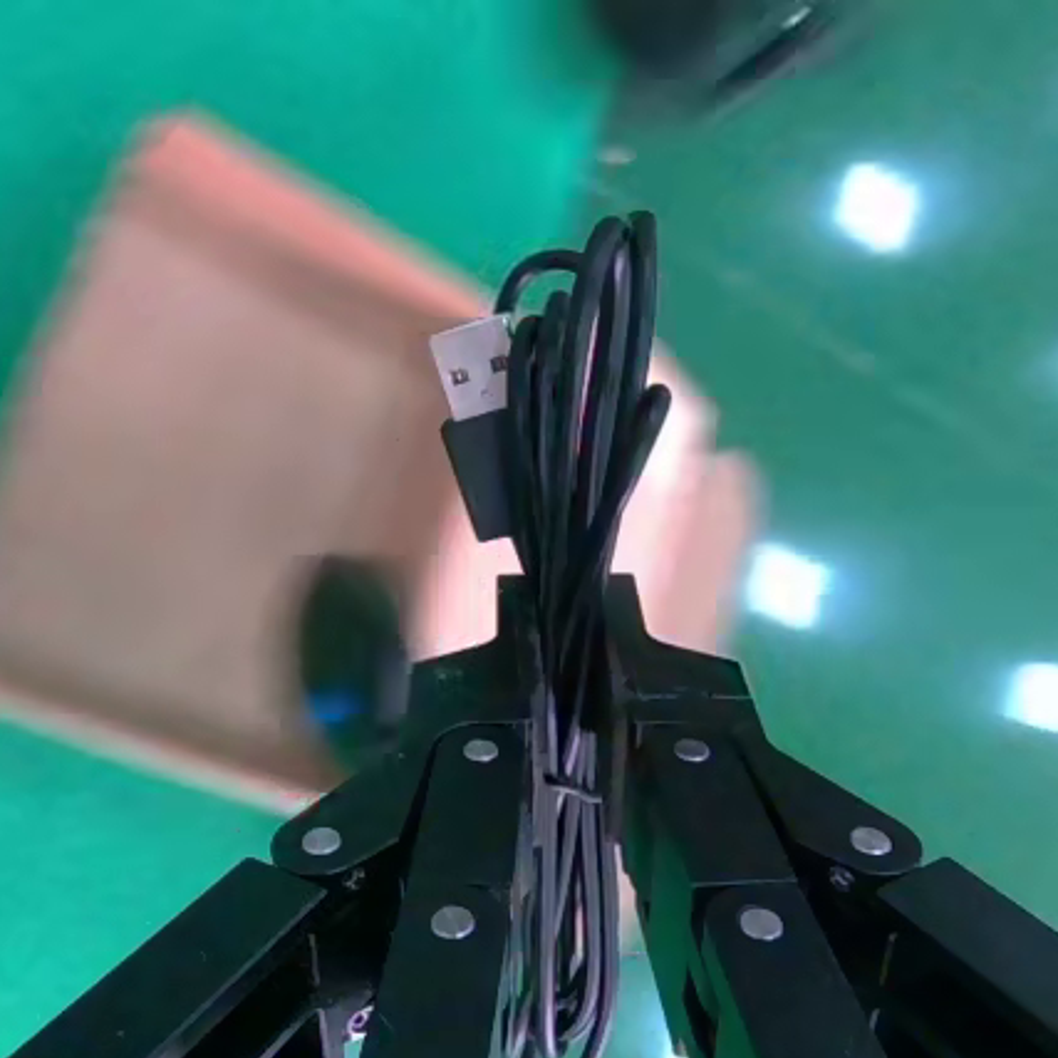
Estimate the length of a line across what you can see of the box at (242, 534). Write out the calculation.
Physical span ~ 24.3 cm
Endpoints: (143, 762), (376, 228)
Apparent span = sqrt((376 - 143)**2 + (762 - 228)**2) = 583 px
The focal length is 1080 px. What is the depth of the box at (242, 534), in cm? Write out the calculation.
Depth = focal length * physical span / apparent span = 1080 * 24.3 / 583 = 45.0 cm
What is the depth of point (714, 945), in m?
0.084
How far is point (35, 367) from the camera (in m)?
0.414
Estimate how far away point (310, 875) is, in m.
0.097
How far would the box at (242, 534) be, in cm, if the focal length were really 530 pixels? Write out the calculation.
Depth = focal length * physical span / apparent span = 530 * 24.3 / 583 = 22.1 cm
